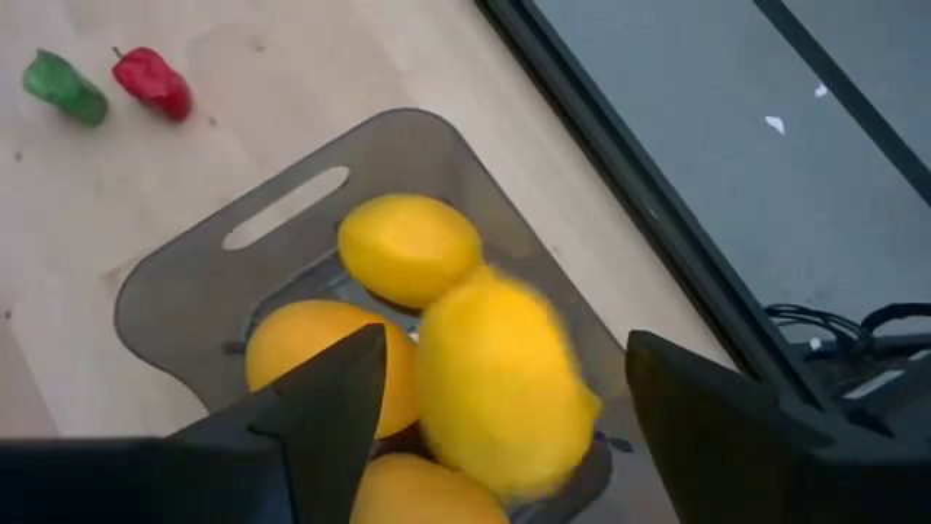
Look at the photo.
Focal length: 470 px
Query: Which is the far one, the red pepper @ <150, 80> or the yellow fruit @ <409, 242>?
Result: red pepper
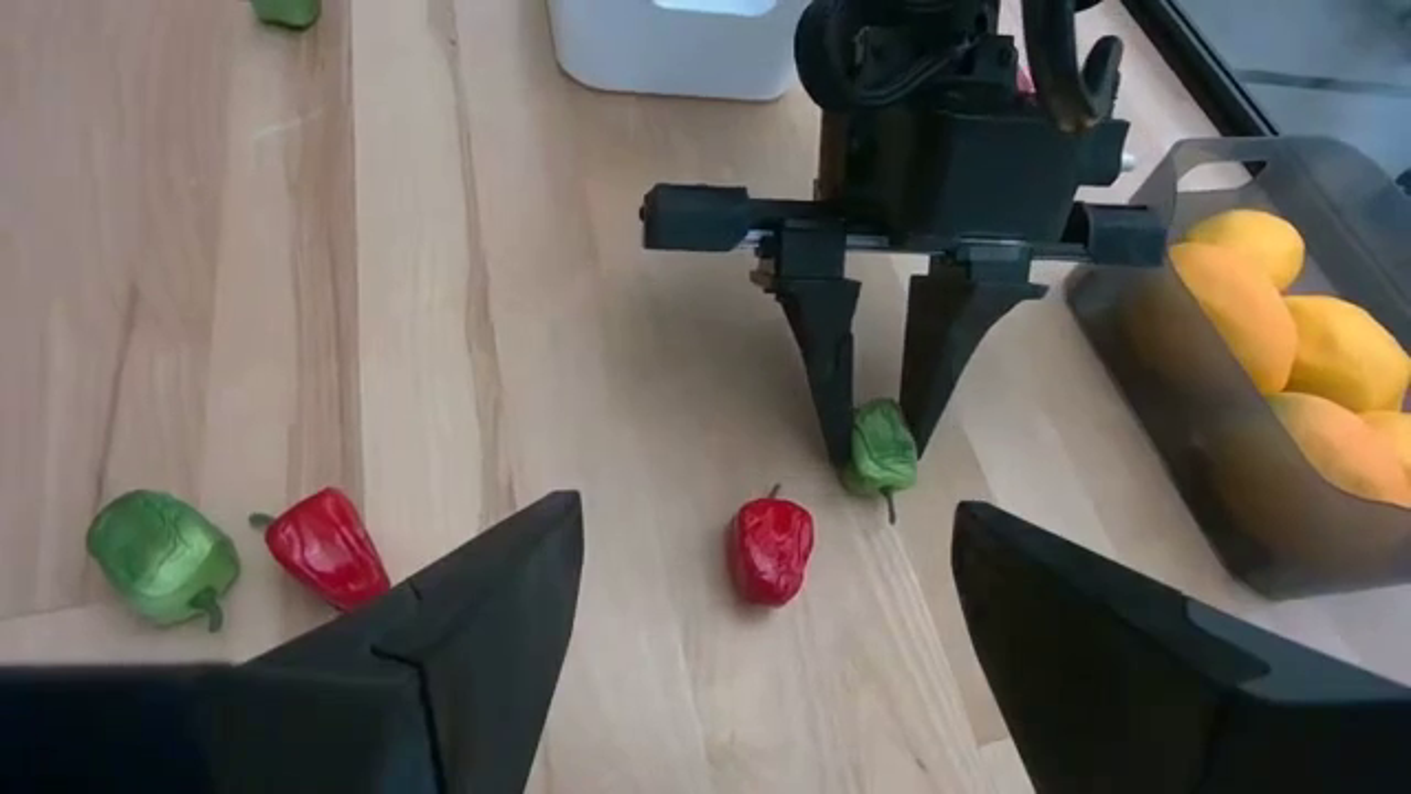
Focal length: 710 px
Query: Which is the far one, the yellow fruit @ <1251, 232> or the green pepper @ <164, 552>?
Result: yellow fruit
